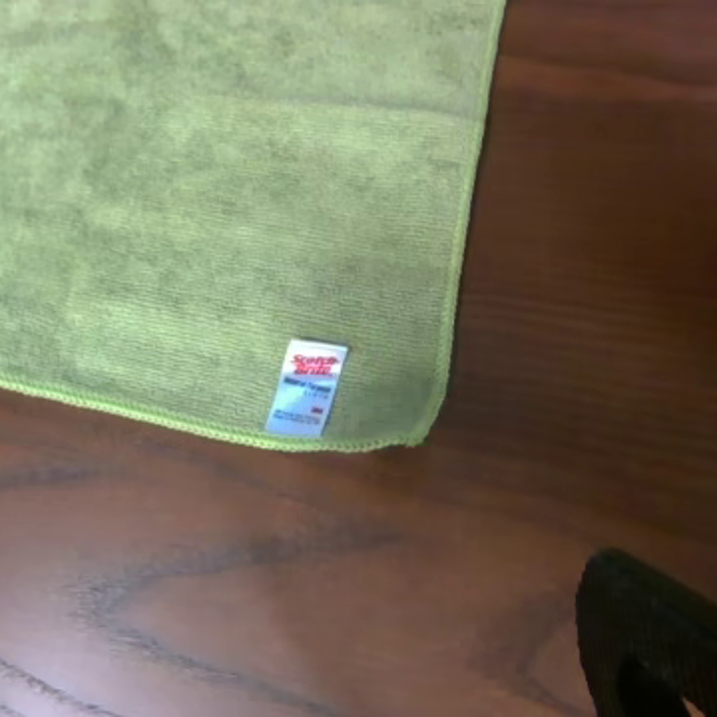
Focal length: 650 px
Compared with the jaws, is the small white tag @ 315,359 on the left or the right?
Right, I think.
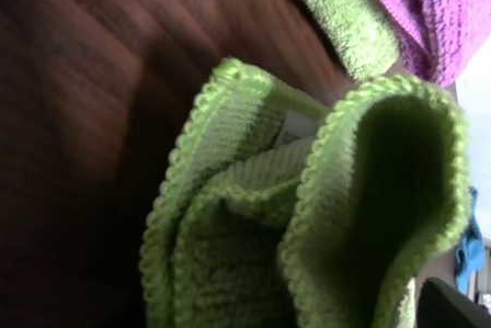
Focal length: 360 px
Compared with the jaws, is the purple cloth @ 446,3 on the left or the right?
Right, I think.
